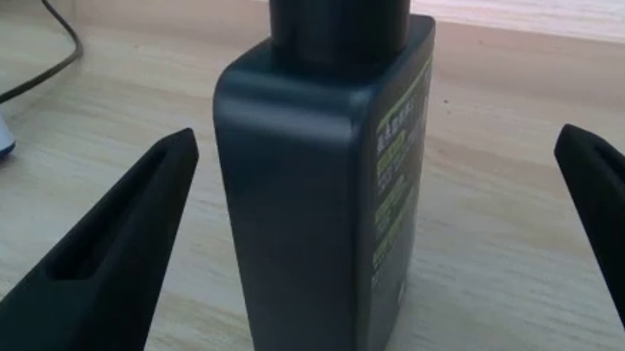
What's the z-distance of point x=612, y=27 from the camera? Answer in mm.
336 mm from the camera.

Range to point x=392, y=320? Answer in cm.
That's 15 cm.

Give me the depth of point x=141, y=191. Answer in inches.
It's 4 in away.

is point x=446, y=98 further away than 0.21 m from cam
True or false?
True

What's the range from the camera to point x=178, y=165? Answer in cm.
Approximately 11 cm.

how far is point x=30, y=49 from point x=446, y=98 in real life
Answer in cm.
Around 34 cm.

